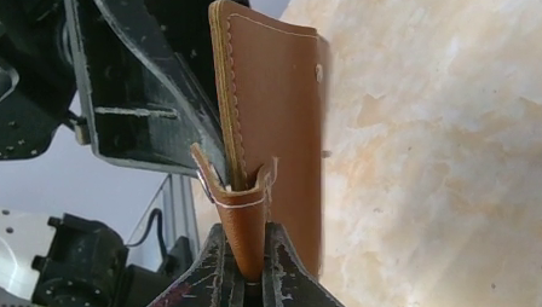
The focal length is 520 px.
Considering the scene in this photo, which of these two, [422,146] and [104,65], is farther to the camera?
[422,146]

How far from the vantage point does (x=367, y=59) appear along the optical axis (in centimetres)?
44.0

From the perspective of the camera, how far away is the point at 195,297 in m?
0.089

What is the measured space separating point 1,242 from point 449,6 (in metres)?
0.412

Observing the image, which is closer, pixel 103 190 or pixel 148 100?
pixel 148 100

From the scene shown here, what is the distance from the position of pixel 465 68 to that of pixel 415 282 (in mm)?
137

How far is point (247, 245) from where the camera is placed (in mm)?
116

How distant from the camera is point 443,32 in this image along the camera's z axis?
0.362 metres

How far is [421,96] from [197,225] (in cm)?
35.2

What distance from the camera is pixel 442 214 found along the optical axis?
290 mm

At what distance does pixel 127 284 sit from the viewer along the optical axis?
507 mm

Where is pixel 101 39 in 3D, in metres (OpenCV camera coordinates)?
(-0.070, -0.047, 0.216)

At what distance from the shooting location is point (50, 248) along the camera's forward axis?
46.8 cm

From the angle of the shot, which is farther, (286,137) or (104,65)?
(104,65)

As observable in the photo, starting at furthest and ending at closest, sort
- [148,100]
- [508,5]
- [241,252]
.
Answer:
[508,5]
[148,100]
[241,252]

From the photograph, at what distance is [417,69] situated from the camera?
1.209 ft

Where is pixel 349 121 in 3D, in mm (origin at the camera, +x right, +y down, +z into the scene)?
(63, -26, 422)

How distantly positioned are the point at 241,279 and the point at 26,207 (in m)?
0.790

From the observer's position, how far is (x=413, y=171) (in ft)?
1.075

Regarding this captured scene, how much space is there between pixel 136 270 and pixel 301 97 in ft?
1.350

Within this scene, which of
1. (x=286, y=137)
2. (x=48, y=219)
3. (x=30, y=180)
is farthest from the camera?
(x=30, y=180)

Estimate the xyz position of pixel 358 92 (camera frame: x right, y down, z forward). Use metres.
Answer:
(0.071, -0.049, 0.427)

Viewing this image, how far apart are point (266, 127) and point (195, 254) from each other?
1.542 ft
